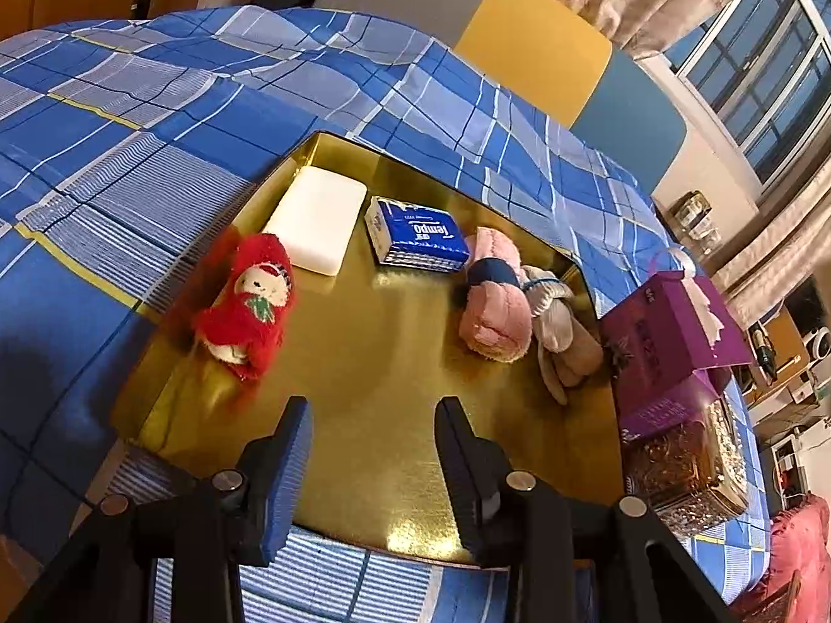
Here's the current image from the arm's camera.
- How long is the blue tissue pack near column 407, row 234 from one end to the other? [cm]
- My estimate is 7.6 cm.
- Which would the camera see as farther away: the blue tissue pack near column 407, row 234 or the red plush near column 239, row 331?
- The blue tissue pack.
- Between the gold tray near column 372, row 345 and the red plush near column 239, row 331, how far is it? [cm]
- ~9.9 cm
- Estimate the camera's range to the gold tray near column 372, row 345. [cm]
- Its depth is about 24.6 cm.
